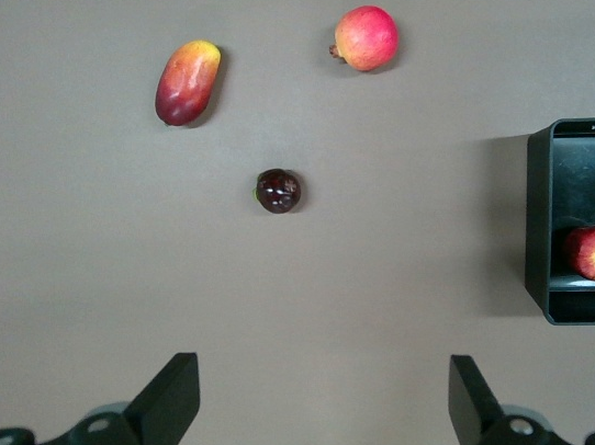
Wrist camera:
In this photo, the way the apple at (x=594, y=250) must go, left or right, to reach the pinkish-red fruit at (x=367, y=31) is left.
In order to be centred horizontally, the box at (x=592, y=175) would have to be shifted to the left.
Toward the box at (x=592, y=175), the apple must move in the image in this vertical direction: up.
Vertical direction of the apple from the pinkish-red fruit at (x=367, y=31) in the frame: down
